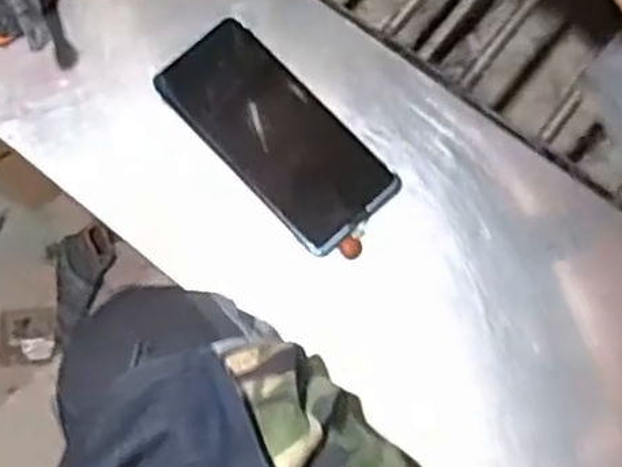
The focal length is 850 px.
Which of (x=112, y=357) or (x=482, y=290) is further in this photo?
(x=482, y=290)

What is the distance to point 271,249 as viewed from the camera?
52.8 centimetres

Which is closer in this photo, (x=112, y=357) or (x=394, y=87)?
(x=112, y=357)

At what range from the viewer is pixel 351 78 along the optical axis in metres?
0.557

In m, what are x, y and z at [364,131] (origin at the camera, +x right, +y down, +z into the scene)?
(0.034, -0.066, 0.544)

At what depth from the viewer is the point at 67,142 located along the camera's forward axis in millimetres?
550

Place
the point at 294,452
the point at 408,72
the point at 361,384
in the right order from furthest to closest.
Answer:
the point at 408,72, the point at 361,384, the point at 294,452

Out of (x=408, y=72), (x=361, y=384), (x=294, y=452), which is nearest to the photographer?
(x=294, y=452)

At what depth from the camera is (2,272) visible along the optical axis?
1221 mm

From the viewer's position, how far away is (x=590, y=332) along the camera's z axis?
0.517 metres

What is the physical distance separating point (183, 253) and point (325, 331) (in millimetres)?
103

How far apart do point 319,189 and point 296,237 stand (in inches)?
1.29

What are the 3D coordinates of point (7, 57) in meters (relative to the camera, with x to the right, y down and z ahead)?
(-0.204, -0.118, 0.570)

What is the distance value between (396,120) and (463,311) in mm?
131

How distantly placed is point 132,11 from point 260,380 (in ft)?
0.927

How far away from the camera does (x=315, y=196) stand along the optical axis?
52.1cm

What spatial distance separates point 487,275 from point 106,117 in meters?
0.265

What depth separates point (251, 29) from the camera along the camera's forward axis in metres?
0.564

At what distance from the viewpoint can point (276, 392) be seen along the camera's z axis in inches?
16.93

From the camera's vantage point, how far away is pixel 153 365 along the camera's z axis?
1.417 feet

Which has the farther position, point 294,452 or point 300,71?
point 300,71

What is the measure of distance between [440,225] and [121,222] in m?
0.201

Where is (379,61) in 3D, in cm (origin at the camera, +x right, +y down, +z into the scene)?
(4.6, -11.5, 56.2)
